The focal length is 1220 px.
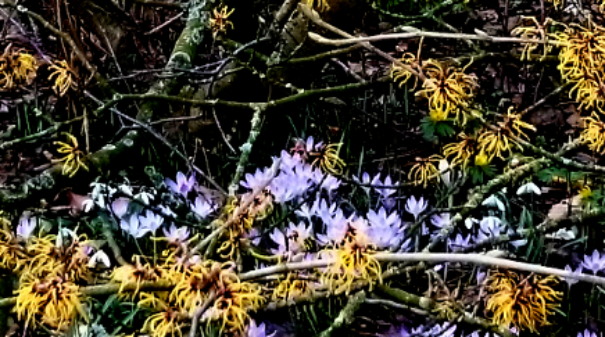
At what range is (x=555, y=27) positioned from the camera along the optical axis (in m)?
3.24

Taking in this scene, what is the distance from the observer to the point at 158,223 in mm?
3140

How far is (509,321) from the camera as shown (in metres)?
1.95

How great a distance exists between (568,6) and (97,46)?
1602mm

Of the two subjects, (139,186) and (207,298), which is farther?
(139,186)

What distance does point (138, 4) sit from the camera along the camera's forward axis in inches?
162

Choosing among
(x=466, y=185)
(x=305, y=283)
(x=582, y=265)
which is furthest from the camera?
(x=466, y=185)

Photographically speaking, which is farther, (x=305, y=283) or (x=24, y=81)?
(x=24, y=81)

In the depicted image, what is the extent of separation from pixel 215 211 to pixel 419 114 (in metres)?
1.21

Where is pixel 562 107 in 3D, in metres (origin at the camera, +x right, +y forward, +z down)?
(0.93, 4.43, -0.22)

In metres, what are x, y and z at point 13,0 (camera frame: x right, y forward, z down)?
(-1.13, 4.75, -0.66)

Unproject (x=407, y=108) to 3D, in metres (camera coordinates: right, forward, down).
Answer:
(0.36, 4.27, -0.21)

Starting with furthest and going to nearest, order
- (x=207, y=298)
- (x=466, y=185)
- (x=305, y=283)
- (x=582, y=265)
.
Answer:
1. (x=466, y=185)
2. (x=582, y=265)
3. (x=305, y=283)
4. (x=207, y=298)

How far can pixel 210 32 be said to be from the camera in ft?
11.5

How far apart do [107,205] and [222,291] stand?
2144 millimetres

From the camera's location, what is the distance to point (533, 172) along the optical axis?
3835mm

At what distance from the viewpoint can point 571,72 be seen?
6.87 feet

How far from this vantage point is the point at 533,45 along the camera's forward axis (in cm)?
235

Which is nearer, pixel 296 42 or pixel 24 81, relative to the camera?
pixel 24 81

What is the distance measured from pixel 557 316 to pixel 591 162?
42 cm

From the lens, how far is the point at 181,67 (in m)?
3.26

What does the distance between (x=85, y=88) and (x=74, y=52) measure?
16 cm

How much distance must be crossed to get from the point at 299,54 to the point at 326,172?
0.66 metres
